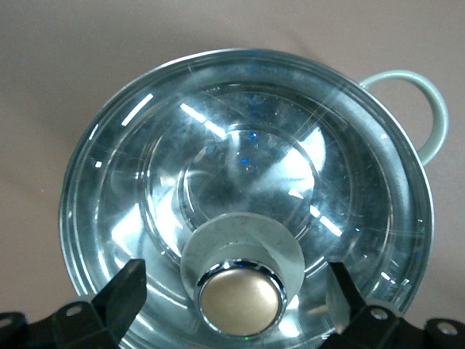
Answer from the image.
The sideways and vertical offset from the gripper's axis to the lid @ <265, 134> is 1.8 cm to the right and 7.7 cm up.
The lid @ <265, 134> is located 14.6 cm from the end effector's fingertips.
